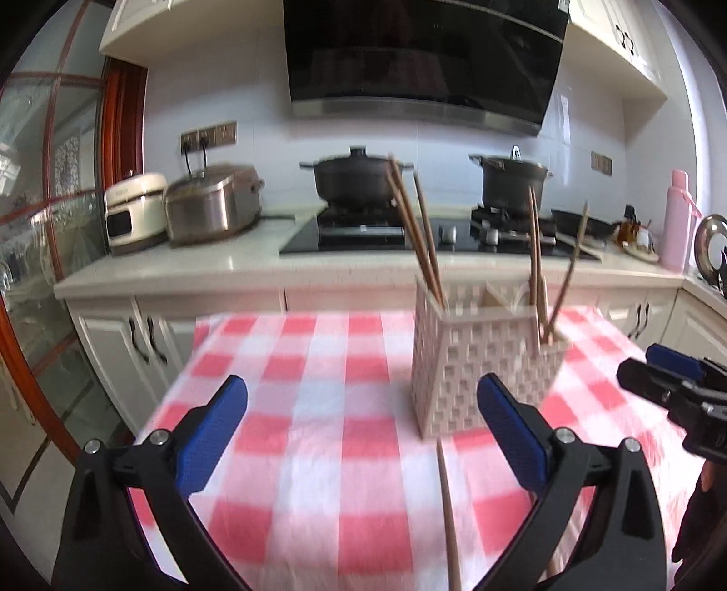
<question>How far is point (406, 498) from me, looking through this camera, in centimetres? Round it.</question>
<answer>Estimated at 20cm.</answer>
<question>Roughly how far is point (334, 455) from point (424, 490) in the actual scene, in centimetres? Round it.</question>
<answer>~9cm</answer>
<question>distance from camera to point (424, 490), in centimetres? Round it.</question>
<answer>20cm or so.</answer>
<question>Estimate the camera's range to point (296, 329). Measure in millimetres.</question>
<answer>About 464mm from the camera.</answer>
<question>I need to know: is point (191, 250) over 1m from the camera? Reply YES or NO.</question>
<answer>NO</answer>
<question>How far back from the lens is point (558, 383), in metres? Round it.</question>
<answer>Roughly 0.31m from the viewpoint.</answer>
